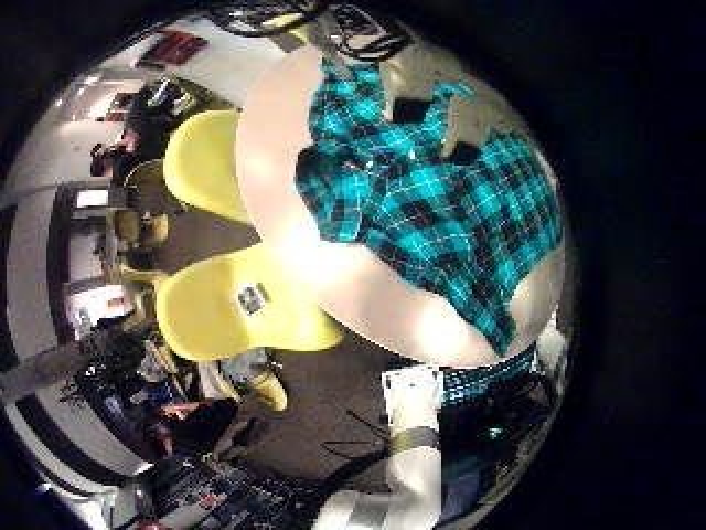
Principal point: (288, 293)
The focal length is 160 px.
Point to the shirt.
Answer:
(431, 188)

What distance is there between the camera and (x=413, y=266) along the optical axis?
0.190 meters

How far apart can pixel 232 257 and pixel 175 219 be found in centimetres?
186.1

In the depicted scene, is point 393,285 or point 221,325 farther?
point 221,325

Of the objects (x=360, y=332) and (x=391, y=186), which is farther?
(x=360, y=332)

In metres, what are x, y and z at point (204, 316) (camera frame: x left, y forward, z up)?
(0.381, 0.705, -0.106)

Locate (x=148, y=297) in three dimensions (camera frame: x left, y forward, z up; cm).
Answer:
(229.8, 224.5, -5.3)

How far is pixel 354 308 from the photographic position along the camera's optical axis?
0.854ft

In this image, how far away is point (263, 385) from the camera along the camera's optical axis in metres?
1.382

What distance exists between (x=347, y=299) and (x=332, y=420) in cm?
158.8

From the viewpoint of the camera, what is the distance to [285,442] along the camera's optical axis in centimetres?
167.5

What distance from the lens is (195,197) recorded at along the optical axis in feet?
1.279

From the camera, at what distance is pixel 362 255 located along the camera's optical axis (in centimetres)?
23.7

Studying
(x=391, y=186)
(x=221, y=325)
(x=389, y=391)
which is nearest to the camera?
(x=391, y=186)

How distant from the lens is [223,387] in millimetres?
1141

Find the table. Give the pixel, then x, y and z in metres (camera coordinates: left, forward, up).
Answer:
(409, 310), at (-0.186, 0.216, -0.025)

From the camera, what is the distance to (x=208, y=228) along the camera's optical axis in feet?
5.041

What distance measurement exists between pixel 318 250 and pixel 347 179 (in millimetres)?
122

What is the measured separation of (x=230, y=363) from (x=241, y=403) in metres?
0.341
